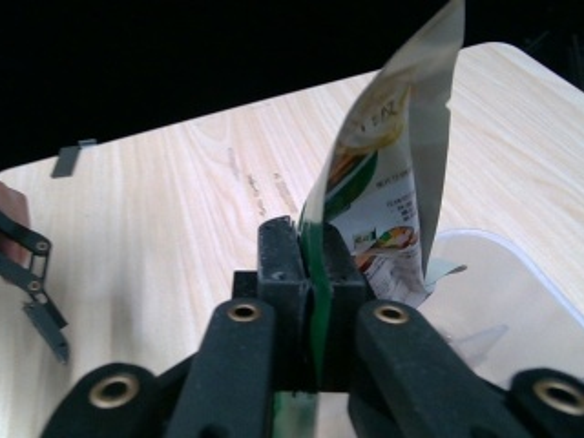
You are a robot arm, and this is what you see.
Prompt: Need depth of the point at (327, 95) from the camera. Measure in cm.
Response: It's roughly 43.9 centimetres from the lens.

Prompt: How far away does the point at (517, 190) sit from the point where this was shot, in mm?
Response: Maybe 343 millimetres.

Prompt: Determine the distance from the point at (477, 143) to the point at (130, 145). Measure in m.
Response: The distance is about 0.340 metres.

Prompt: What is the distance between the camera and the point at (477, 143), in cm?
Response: The point at (477, 143) sits about 38.0 centimetres away.

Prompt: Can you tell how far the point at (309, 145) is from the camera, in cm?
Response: The depth is 39.0 centimetres.

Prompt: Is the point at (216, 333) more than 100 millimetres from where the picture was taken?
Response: No.

